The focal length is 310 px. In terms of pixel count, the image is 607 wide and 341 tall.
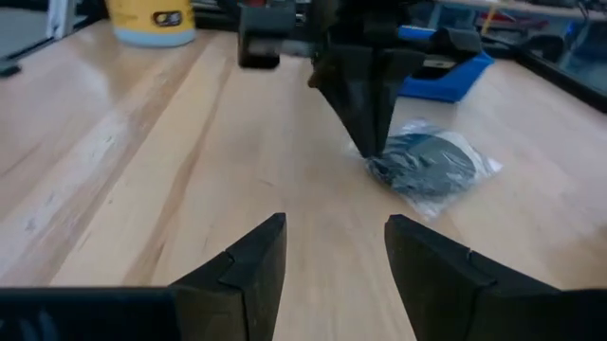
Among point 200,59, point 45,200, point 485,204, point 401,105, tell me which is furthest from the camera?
point 200,59

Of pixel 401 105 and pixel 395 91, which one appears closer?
pixel 395 91

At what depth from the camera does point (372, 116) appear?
0.223 m

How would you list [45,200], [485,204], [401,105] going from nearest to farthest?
[45,200] → [485,204] → [401,105]

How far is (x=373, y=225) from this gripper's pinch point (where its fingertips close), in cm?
9.9

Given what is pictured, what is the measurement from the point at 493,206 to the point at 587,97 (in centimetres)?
33.7

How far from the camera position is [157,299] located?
0.036 m

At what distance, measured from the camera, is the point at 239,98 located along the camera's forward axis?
1.047 feet

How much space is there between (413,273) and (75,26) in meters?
0.550

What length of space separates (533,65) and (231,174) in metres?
0.546

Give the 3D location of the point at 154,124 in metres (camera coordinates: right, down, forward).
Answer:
(-0.128, -0.042, 0.264)

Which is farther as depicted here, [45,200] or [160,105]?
[160,105]

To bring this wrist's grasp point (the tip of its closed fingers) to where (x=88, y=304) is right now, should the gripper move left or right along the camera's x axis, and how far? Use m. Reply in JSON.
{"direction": "left", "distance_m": 0.036}

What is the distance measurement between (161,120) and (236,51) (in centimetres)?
20.2

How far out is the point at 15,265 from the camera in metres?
0.152

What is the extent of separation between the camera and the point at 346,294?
161 mm

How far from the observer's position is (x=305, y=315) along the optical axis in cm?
14.9

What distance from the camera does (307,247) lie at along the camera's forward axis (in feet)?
0.594

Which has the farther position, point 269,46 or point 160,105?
point 160,105

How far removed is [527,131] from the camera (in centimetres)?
33.5

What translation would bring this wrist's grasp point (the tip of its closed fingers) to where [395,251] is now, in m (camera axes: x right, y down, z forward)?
(0.018, 0.005, -0.013)

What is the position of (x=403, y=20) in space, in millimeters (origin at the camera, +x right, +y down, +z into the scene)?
(72, -112, 226)

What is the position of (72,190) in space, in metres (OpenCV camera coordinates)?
(-0.146, 0.011, 0.195)

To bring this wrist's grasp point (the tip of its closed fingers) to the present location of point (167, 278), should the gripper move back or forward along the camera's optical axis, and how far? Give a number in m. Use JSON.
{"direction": "forward", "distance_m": 0.047}

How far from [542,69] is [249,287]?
610 mm

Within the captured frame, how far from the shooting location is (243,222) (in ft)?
0.626
